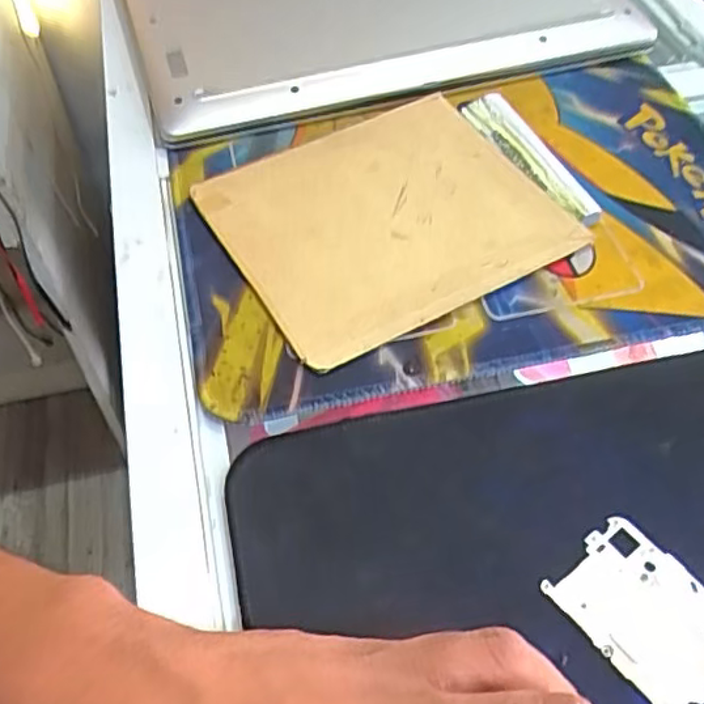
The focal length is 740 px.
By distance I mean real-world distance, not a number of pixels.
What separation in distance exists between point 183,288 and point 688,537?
235 millimetres

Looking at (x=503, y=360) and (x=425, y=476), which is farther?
(x=503, y=360)

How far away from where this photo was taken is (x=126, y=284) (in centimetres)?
35.3

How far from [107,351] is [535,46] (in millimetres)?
914

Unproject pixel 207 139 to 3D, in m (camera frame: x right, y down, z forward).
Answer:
(-0.080, -0.118, 0.412)

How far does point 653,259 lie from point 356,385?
0.530 ft

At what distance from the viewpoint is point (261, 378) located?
0.314 m

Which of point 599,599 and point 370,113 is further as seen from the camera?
point 370,113

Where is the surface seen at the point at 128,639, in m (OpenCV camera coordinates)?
(-0.059, 0.076, 0.199)

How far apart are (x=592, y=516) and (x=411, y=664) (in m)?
0.111

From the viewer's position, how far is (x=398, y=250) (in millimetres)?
354

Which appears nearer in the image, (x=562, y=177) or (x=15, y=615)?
(x=15, y=615)

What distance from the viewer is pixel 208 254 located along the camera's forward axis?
0.359 metres

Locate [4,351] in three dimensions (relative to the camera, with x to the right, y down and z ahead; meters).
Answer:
(-0.684, -0.002, 1.474)

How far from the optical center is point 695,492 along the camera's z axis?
283mm

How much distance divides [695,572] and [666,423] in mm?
62

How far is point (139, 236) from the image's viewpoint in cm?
36.9

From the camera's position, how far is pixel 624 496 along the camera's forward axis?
28.1 cm

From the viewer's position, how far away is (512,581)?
0.868ft

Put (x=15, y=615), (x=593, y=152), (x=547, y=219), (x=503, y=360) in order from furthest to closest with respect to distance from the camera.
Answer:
(x=593, y=152) > (x=547, y=219) > (x=503, y=360) > (x=15, y=615)

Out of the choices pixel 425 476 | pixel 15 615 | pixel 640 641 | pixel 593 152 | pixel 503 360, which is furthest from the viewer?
pixel 593 152

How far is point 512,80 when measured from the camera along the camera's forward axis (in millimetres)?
451

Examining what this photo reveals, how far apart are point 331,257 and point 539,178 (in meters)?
0.121
